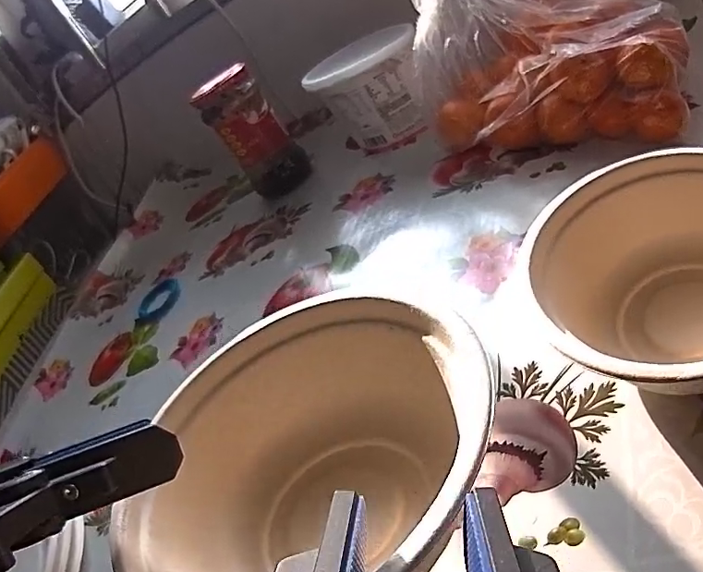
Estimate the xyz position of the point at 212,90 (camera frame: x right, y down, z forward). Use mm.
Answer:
(-136, -192, 520)

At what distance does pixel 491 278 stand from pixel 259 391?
0.162 m

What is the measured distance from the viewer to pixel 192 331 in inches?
18.45

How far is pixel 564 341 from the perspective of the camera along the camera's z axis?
0.189 meters

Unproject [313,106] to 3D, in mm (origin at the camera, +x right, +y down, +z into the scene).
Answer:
(-50, -227, 696)

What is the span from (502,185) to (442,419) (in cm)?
24.6

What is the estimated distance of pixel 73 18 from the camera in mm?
694

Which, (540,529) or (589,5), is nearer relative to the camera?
(540,529)

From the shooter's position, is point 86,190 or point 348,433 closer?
point 348,433

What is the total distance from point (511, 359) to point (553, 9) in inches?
10.74

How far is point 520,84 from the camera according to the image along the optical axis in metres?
0.372

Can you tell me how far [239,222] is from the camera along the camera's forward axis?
0.596 m

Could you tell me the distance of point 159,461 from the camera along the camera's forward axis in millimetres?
166

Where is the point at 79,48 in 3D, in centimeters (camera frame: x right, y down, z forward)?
(-40.3, -35.9, 72.3)

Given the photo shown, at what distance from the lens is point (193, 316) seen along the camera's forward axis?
0.490m

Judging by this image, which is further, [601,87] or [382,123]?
[382,123]

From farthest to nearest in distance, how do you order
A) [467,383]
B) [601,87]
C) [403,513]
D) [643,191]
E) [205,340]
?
[205,340]
[601,87]
[643,191]
[403,513]
[467,383]

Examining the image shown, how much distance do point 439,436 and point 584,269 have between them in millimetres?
114

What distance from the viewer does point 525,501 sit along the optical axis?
207 mm

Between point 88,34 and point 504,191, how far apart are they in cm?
66.9

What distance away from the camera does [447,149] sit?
0.467 meters

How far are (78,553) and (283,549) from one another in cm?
22.8

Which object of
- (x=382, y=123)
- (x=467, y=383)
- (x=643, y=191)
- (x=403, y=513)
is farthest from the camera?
(x=382, y=123)
